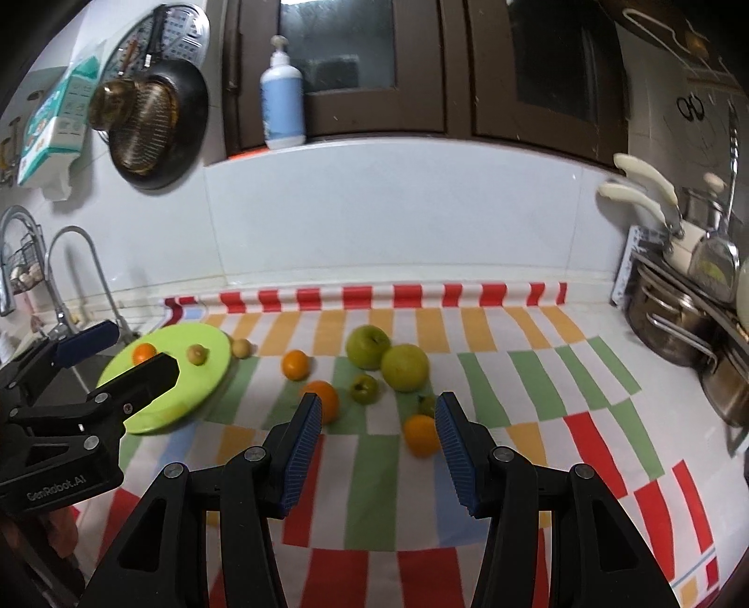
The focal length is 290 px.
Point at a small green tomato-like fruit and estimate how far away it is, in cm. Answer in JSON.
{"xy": [364, 388], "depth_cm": 27.5}
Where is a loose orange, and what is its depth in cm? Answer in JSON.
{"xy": [296, 363], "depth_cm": 30.8}
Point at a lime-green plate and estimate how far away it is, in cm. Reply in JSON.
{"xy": [213, 369], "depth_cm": 31.0}
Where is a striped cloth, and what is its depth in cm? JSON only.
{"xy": [538, 374], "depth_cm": 30.6}
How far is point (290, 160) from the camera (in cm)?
34.3
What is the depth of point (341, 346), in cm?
37.1
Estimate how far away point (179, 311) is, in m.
0.451
